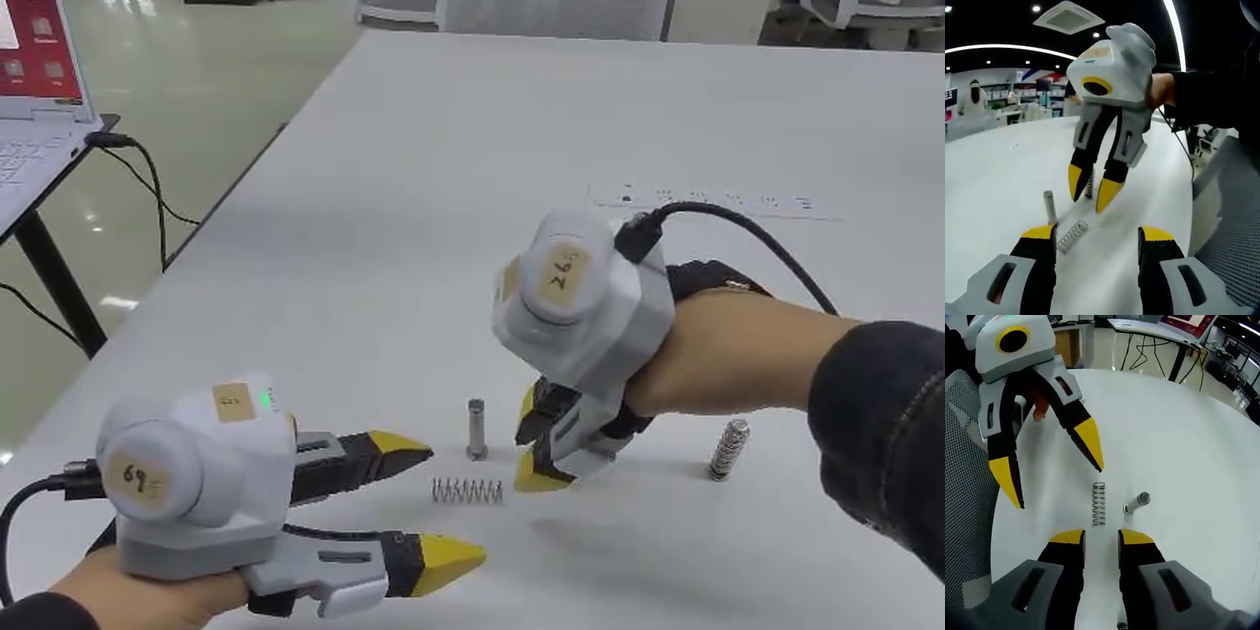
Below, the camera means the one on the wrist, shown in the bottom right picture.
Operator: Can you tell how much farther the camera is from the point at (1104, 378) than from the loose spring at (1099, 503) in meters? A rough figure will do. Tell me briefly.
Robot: About 0.12 m.
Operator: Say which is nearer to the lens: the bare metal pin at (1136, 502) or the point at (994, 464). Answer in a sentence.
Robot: The point at (994, 464) is in front.
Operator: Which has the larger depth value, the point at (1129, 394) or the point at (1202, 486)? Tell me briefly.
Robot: The point at (1129, 394), by depth.
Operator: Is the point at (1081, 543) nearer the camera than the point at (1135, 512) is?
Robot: Yes
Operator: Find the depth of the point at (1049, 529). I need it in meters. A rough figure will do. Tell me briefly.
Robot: Around 0.15 m.
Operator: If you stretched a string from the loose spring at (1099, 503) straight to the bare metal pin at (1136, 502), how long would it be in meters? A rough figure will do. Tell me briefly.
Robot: Around 0.06 m, point to point.
